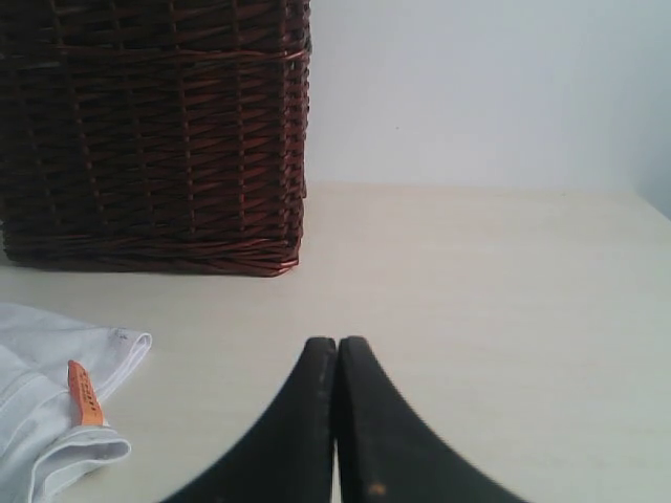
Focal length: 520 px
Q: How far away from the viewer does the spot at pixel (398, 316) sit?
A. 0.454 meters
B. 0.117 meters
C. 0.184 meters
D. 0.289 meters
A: A
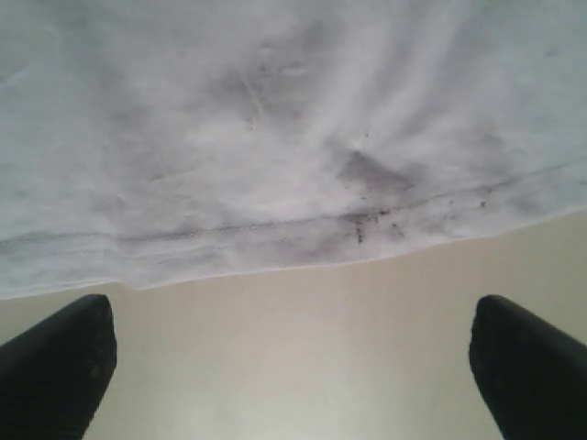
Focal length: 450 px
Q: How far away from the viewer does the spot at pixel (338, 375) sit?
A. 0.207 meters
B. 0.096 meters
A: A
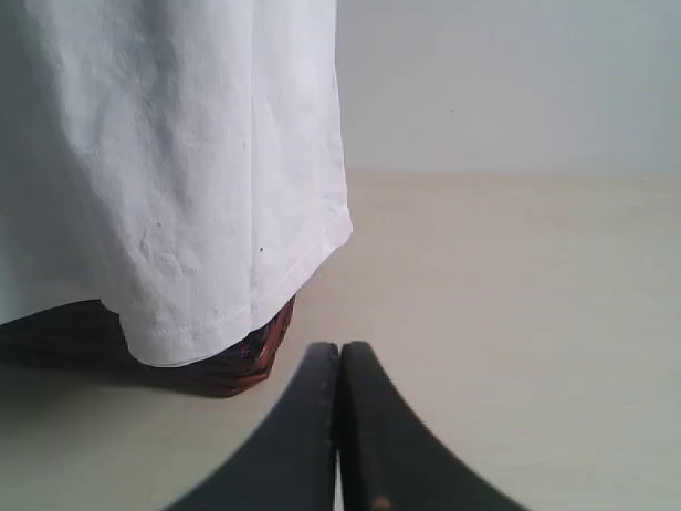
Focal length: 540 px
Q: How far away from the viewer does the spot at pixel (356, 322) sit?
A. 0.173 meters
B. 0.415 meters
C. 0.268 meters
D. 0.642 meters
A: B
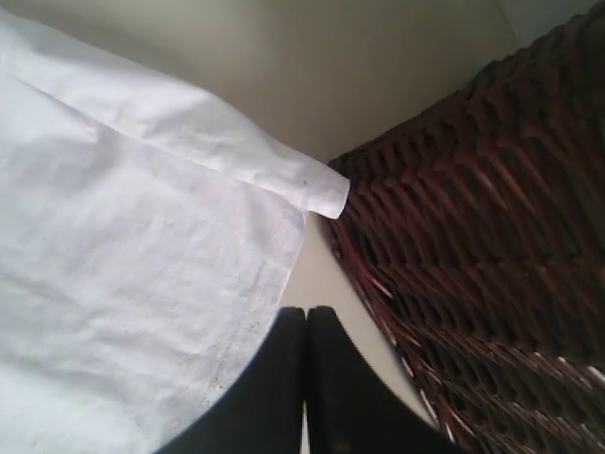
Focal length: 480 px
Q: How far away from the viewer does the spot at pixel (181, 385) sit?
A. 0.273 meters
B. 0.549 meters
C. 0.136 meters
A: A
